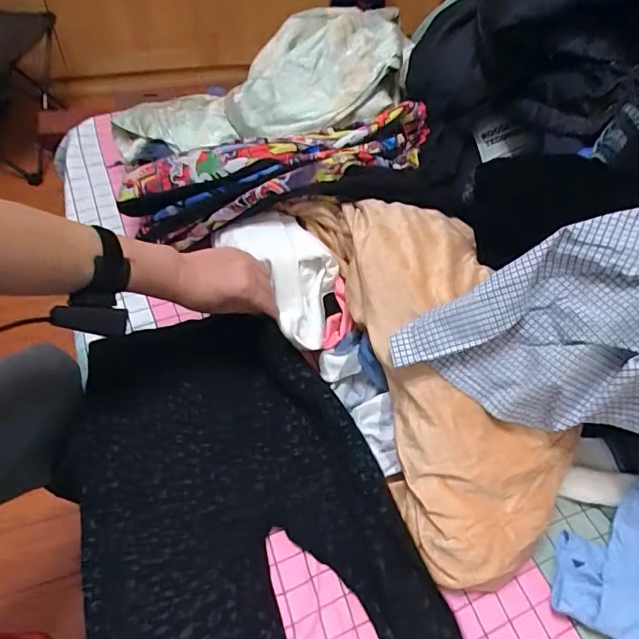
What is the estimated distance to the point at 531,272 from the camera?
1.565 feet

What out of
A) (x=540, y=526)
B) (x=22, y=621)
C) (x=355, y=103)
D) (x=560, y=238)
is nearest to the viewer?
(x=560, y=238)

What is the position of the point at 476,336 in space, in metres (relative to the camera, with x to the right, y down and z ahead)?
(0.161, 0.018, 0.501)

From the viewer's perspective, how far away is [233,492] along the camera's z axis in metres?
0.545

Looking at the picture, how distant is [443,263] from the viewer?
0.564m

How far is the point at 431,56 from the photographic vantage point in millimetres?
734

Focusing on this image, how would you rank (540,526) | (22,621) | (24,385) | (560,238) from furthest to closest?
(22,621), (24,385), (540,526), (560,238)

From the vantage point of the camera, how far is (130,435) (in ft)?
1.885

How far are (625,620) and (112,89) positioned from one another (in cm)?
260.0

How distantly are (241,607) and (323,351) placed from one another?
295 millimetres

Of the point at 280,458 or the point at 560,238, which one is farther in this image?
the point at 280,458

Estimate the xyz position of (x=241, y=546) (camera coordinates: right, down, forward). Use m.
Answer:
(-0.082, 0.238, 0.513)

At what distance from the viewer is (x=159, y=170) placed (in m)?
0.686

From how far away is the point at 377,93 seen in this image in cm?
72.0

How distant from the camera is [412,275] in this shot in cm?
54.8

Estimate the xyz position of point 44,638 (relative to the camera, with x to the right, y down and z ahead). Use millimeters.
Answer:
(-486, 563, 862)

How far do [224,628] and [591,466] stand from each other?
46.5 cm

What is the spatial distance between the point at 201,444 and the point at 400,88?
23.14 inches

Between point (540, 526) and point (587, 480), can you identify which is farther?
point (587, 480)

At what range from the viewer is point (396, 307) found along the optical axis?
1.820ft

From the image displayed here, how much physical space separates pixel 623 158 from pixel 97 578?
68.5 centimetres

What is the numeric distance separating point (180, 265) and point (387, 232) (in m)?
0.246

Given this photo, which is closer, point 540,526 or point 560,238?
point 560,238
